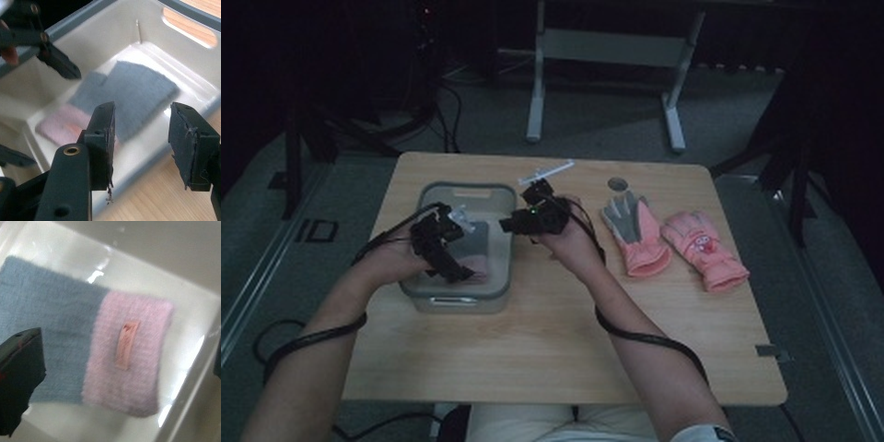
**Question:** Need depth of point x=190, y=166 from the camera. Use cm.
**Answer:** 7.4 cm

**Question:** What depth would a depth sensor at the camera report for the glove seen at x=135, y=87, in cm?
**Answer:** 25.3 cm

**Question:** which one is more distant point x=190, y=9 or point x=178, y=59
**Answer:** point x=178, y=59

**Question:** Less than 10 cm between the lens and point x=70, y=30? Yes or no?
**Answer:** no

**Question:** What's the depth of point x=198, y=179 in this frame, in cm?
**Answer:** 7.4 cm

